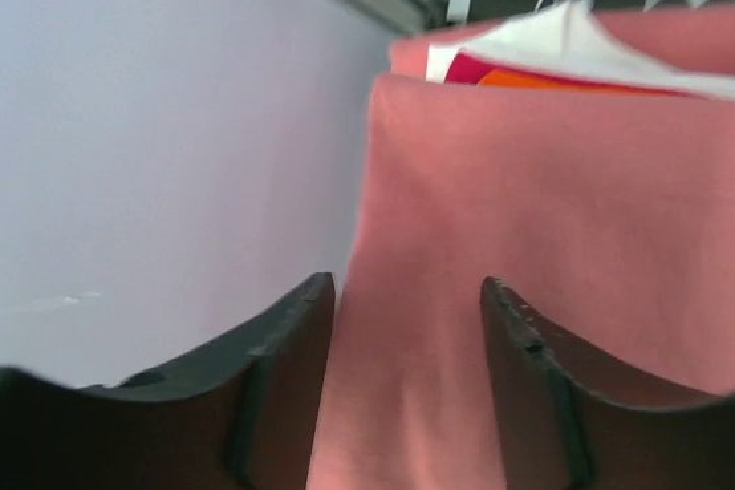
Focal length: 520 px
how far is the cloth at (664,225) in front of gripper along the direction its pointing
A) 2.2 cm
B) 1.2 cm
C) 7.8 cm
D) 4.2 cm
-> A
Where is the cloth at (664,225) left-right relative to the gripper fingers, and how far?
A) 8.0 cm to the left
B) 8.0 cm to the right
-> B
